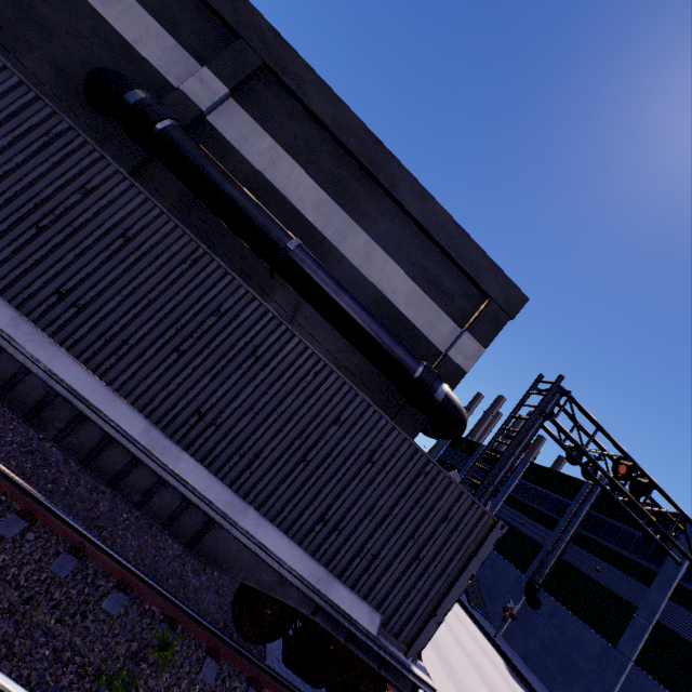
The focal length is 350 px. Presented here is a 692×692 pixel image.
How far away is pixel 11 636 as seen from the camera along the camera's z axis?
10.8 feet

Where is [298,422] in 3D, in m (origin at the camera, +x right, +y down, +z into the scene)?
(-0.74, 1.20, 5.43)

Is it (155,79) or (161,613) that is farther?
(155,79)

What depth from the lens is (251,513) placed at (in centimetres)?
511

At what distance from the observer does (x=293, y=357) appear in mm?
5488

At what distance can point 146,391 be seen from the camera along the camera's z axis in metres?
4.99

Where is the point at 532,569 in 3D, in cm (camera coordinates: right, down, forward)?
(1596, 1911, 2961)

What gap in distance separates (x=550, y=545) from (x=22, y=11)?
4076 cm

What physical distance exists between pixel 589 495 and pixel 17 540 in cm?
3638

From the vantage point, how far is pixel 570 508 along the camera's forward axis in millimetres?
30938

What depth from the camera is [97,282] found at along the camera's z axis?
4930 mm

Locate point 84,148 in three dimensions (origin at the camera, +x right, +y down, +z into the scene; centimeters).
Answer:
(-379, -286, 502)

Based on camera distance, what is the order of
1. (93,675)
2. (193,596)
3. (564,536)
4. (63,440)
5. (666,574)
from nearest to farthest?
1. (93,675)
2. (63,440)
3. (193,596)
4. (666,574)
5. (564,536)

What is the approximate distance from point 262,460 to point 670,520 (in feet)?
48.0

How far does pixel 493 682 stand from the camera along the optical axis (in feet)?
51.3

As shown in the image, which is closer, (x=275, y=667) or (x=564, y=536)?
(x=275, y=667)

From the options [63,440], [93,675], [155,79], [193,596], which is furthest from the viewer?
[155,79]

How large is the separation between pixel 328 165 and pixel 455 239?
4677 millimetres

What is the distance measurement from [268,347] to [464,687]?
1489 cm

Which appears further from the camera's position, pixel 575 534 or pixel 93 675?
pixel 575 534

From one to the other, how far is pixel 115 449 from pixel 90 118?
962 cm

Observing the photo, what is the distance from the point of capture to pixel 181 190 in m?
9.77

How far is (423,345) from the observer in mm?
11086
